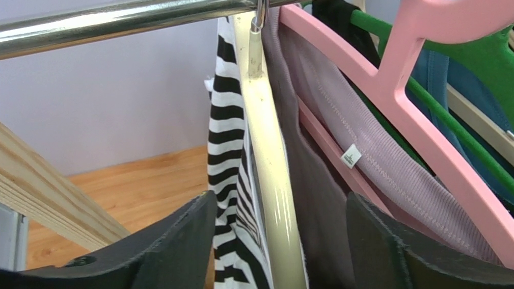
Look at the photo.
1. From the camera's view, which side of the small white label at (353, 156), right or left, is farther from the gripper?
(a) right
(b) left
a
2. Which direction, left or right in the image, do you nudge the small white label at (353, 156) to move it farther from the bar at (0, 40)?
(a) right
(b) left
a
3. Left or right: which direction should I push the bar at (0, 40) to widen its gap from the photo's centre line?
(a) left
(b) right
a
